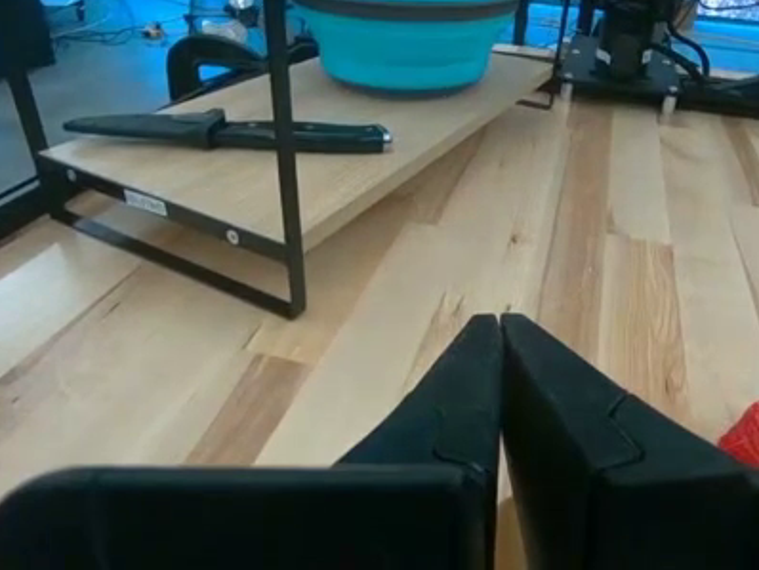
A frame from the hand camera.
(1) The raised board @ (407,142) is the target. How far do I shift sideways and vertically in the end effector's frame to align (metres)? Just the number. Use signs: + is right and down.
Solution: -0.041, 0.030
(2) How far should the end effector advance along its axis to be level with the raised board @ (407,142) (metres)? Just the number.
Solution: 0.320
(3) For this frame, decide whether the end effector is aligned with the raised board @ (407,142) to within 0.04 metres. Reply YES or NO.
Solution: NO
